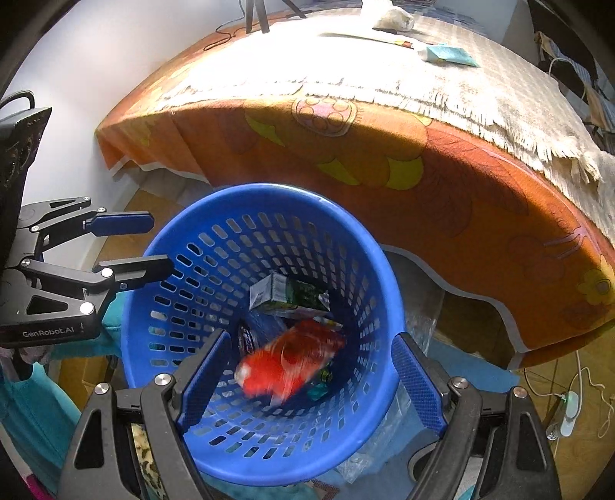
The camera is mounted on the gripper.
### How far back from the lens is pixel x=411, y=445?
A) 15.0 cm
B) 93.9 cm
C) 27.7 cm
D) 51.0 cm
C)

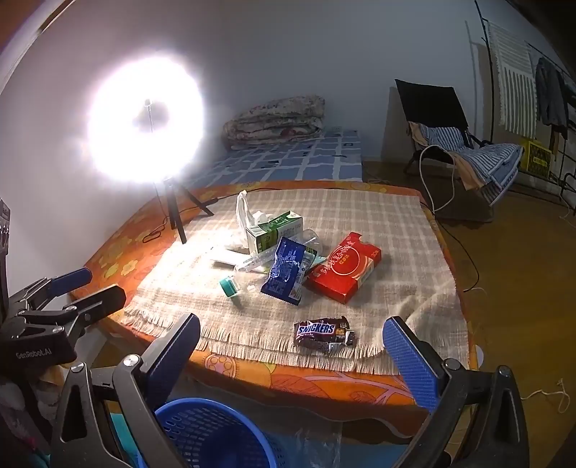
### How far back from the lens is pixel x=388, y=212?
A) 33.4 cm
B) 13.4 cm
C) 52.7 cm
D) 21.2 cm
C)

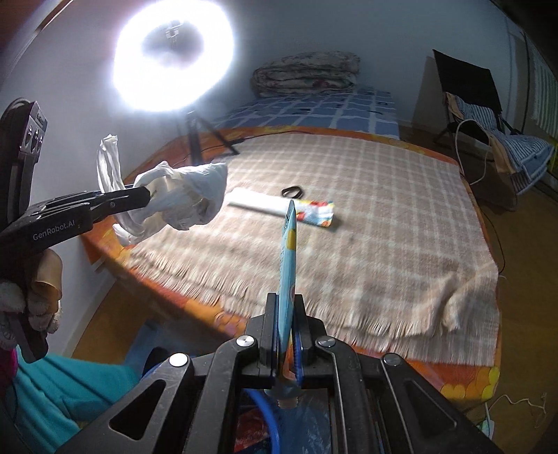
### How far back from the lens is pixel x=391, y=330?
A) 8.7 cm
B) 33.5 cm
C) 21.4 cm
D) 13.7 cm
C)

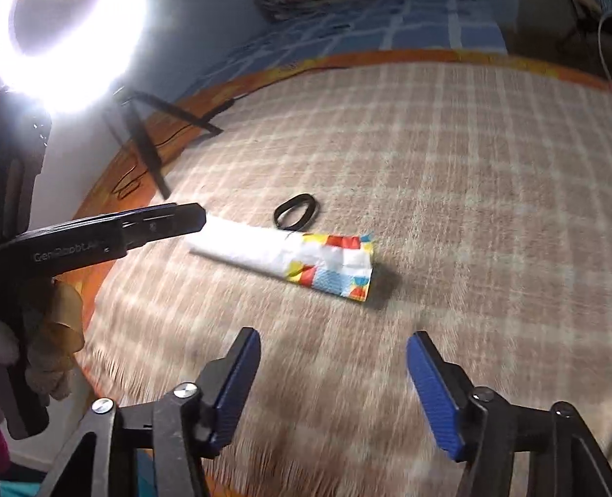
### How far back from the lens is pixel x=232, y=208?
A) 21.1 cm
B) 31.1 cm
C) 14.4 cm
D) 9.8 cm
B)

